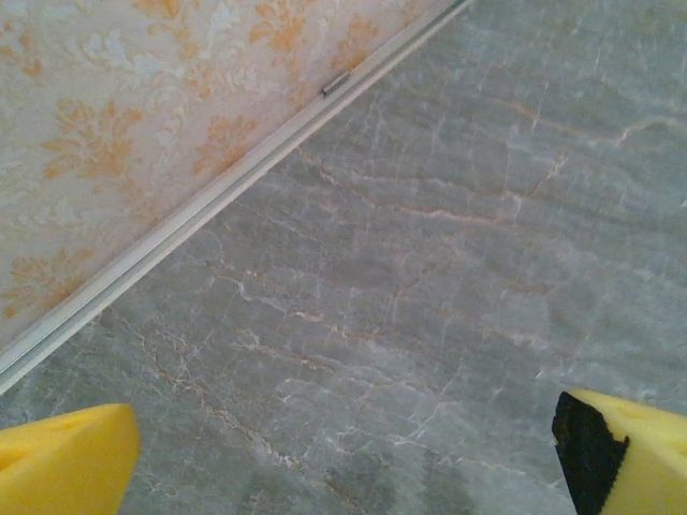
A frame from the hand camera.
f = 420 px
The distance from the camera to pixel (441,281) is 214mm.
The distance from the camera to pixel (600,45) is 292mm.
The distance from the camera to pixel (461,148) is 254mm.
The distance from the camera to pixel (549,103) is 269mm.
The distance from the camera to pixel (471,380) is 191mm.
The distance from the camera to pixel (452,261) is 219mm.
